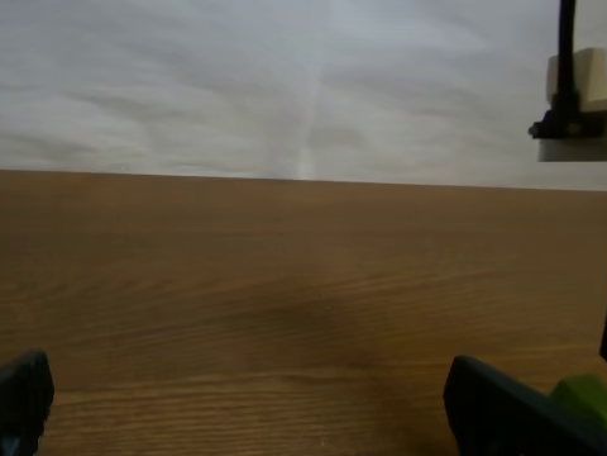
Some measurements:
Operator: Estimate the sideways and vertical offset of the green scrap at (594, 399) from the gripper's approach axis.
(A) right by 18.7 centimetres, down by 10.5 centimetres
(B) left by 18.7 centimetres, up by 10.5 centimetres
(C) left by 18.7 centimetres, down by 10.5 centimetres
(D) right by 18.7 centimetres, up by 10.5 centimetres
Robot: A
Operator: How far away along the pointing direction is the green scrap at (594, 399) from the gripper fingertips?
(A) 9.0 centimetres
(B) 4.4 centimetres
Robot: A
